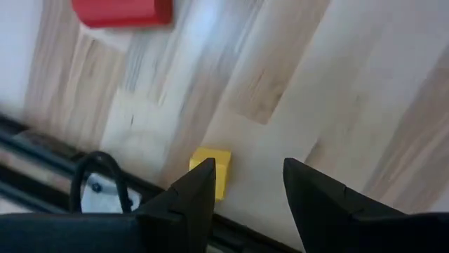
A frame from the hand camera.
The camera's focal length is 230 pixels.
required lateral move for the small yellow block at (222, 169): left
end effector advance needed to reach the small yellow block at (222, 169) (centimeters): 6.1
